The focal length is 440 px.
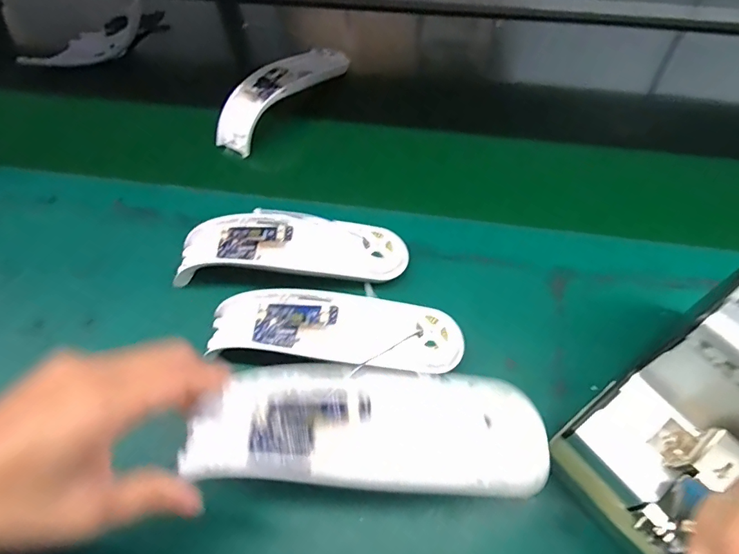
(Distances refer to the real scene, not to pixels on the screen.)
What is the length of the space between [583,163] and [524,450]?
0.33 m

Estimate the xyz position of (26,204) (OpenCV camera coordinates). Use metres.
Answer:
(-0.340, -0.073, 0.460)

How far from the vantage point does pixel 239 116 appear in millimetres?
506

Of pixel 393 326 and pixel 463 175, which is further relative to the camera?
pixel 463 175

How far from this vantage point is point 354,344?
1.032 ft

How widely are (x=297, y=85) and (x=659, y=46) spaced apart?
142.7cm

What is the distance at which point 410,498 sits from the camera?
29.7 centimetres

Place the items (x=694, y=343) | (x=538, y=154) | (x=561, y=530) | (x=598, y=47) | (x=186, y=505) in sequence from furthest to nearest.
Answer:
(x=598, y=47), (x=538, y=154), (x=561, y=530), (x=186, y=505), (x=694, y=343)

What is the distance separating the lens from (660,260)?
358 millimetres

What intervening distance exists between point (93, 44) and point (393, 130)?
45.6cm

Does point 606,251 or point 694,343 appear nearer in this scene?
point 694,343

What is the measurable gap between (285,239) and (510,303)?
7.82 inches

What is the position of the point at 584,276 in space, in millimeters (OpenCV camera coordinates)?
(187, 0, 366)

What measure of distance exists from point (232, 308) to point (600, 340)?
297mm

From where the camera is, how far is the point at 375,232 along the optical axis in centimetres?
38.1

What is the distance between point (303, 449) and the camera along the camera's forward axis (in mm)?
210

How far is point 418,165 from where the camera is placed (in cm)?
52.7

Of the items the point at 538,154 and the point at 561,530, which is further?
the point at 538,154

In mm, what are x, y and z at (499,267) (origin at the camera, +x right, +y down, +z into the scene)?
(115, -8, 376)

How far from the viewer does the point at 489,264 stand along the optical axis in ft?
1.24

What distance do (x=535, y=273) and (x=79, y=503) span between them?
338 millimetres

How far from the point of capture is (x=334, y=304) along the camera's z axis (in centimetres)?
33.3

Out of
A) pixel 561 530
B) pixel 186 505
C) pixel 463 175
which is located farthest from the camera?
pixel 463 175
